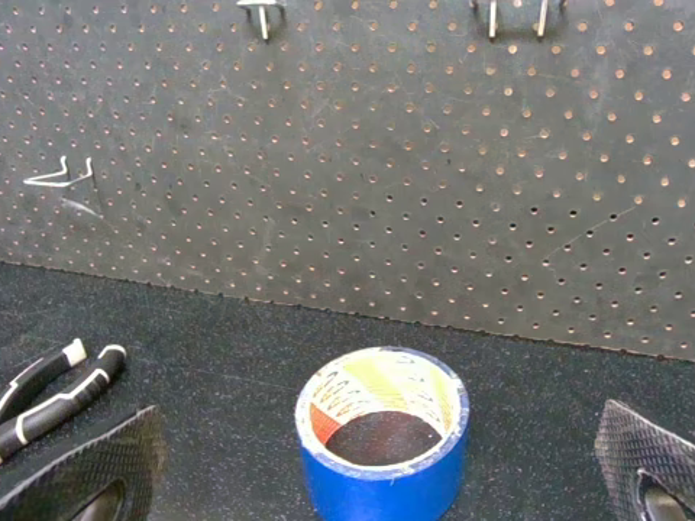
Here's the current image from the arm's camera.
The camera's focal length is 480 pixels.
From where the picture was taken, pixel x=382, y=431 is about 28.8 centimetres away.
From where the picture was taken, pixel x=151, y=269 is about 45.5 centimetres away.
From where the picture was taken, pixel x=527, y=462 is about 26.4 centimetres away.
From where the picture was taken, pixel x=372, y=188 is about 35.0 centimetres away.
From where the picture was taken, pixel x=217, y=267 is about 42.9 centimetres away.
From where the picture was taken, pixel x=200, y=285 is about 44.4 centimetres away.
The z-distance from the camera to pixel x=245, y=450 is 28.7 centimetres.
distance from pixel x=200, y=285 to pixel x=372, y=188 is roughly 19.5 centimetres
